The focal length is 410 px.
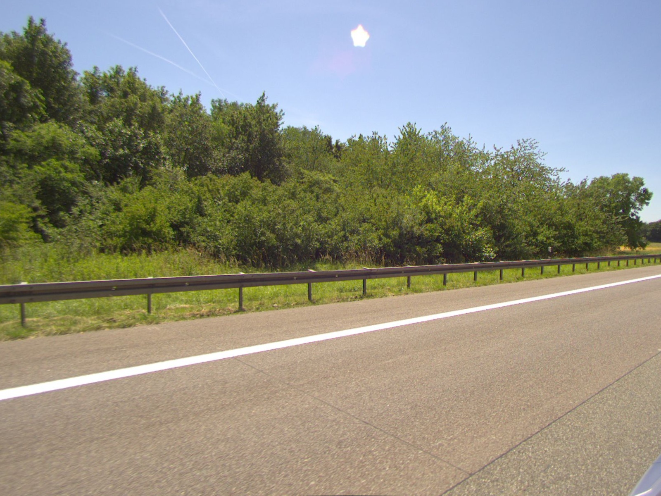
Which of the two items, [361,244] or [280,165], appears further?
[280,165]

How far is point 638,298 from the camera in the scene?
10.7 meters

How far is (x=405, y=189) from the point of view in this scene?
92.6ft

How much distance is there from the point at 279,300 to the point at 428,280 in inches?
314

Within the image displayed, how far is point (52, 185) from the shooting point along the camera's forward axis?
18.1m

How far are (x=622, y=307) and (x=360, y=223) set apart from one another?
1328 cm

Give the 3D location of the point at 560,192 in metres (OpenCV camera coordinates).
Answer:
(23.26, -5.40, 40.25)

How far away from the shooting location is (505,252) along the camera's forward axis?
25264 mm

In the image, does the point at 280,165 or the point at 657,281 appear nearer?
the point at 657,281

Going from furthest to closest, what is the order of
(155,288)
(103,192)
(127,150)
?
(127,150)
(103,192)
(155,288)

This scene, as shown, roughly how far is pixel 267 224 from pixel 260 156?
1763 cm

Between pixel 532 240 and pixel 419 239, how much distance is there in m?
12.4

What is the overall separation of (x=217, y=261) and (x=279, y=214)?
2.89 meters

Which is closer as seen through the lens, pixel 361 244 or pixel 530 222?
pixel 361 244

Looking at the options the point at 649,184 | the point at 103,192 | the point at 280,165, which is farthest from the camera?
the point at 649,184

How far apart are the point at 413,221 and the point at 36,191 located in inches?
682

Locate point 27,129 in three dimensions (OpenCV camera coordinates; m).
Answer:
(-14.16, -5.36, 19.92)

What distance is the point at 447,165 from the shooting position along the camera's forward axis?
94.9 feet

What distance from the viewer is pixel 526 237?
1077 inches

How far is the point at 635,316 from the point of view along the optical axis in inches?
317

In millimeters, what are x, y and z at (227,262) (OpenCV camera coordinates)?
(-3522, 464, 14290)

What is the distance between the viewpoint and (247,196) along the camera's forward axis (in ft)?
59.1

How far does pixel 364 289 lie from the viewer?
12.2 m
